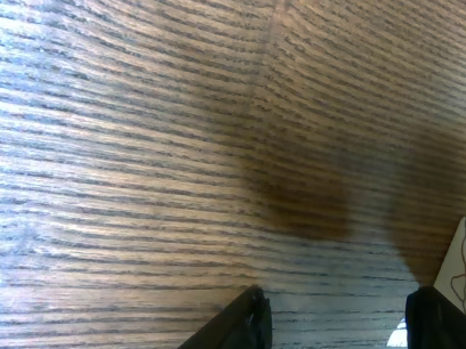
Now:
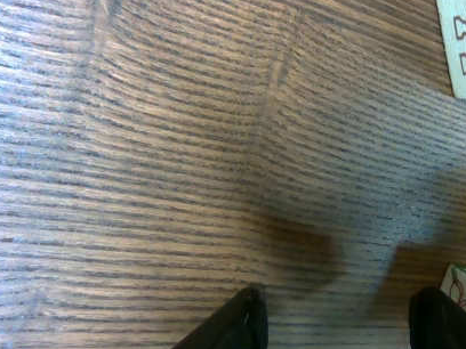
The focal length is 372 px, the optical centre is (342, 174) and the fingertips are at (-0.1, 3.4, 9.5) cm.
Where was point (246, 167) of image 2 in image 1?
[250, 99]
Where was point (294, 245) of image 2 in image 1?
[300, 189]
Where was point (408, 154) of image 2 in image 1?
[425, 96]
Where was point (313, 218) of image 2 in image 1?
[321, 160]
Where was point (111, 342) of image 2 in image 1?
[108, 284]
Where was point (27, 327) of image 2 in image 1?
[18, 265]
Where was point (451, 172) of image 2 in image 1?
out of view
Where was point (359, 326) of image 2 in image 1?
[367, 277]
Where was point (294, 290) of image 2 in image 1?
[300, 237]
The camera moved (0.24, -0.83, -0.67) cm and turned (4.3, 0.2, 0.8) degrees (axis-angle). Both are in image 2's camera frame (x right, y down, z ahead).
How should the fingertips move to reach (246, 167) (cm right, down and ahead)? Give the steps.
Same point in image 1: (250, 99)
Lens distortion: small
Without the rotation = (250, 99) rotated by (-4.3, -0.2, -0.8) degrees = (249, 129)
Parallax in y = 129 - 167 = -38 px
Pixels from centre = 129 - 174 = -45 px
Depth = (focal length × move down - pixels from centre × move ahead) / parallax = (372 × (-0.83) - (-45) × (-0.67)) / (-38) = (-308.76 - 30.15) / (-38) = -338.91 / (-38) = 8.9 cm
Right of the camera = (x - centre x) × depth / focal length = (246 - 342) × 8.9 / 372 = -2.3 cm
Down from the camera = (y - centre y) × depth / focal length = (167 - 174) × 8.9 / 372 = -0.2 cm
Offset = (right, down, depth) - fingertips = (-2.3, -0.2, 8.9) - (-0.1, 3.4, 9.5) = (-2.2, -3.6, -0.6) cm
Would closing now pinch that exact spot? no
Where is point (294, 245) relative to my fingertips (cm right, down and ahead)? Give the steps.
Same point in image 1: (300, 189)
Lens distortion: small
Without the rotation = (300, 189) rotated by (-4.3, -0.2, -0.8) degrees = (299, 218)
Parallax in y = 218 - 245 = -27 px
Pixels from centre = 218 - 174 = 44 px
Depth = (focal length × move down - pixels from centre × move ahead) / parallax = (372 × (-0.83) - 44 × (-0.67)) / (-27) = (-308.76 - (-29.48)) / (-27) = -279.28 / (-27) = 10.3 cm
Right of the camera = (x - centre x) × depth / focal length = (294 - 342) × 10.3 / 372 = -1.3 cm
Down from the camera = (y - centre y) × depth / focal length = (245 - 174) × 10.3 / 372 = 2.0 cm
Offset = (right, down, depth) - fingertips = (-1.3, 2.0, 10.3) - (-0.1, 3.4, 9.5) = (-1.2, -1.4, 0.8) cm
Would closing now pinch that exact spot? maybe
